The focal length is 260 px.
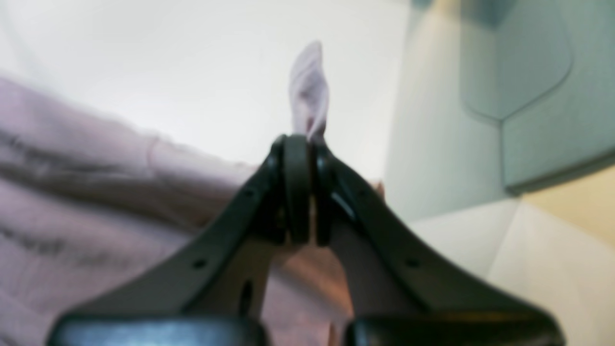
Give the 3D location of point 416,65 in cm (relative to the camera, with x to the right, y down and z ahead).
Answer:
(15.3, -15.2, 37.0)

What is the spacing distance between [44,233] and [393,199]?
1.011 feet

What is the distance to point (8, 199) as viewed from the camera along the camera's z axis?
20.6 cm

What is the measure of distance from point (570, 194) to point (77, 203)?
1.801ft

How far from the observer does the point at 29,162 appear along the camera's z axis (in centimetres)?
21.4

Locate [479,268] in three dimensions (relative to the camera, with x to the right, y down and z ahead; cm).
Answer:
(18.1, 10.1, 27.7)

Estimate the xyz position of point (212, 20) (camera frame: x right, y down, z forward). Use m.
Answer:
(-0.119, -0.188, 0.323)

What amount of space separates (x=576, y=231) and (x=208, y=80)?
0.48m

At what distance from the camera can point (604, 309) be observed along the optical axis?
0.952ft

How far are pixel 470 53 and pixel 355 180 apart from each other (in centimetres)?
43.6

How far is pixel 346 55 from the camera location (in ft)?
1.14

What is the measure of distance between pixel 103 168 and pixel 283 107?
179mm

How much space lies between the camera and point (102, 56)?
27.8 centimetres

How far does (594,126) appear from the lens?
0.784ft

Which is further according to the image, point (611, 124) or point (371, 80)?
point (371, 80)

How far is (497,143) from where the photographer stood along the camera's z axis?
34.7cm

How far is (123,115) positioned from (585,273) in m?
0.54

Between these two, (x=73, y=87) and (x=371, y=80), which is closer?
(x=73, y=87)

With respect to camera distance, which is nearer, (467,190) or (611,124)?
(611,124)

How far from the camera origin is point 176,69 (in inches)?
11.36

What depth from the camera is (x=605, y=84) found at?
23.7 centimetres
